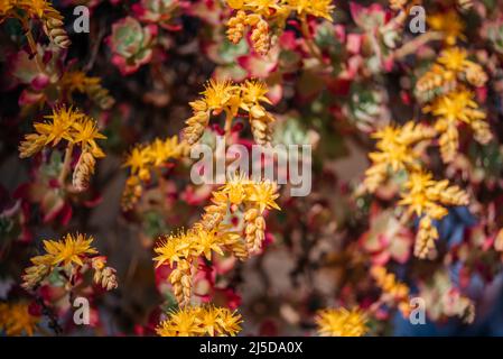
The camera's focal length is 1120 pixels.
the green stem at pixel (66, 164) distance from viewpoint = 0.51 m
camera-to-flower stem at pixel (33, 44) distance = 0.49 m
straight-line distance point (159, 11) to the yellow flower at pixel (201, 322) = 0.15 m
